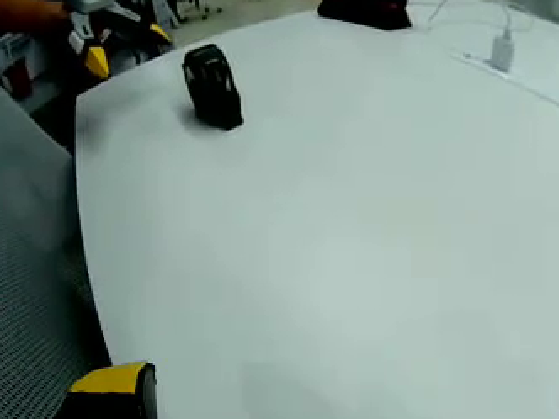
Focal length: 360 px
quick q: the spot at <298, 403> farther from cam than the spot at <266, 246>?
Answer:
no
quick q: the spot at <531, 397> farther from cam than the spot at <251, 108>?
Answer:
no
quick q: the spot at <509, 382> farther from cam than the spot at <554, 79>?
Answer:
no
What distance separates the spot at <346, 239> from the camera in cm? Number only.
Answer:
25.0
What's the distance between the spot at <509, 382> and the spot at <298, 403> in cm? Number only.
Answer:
11.9
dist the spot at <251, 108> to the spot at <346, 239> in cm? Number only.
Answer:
23.1
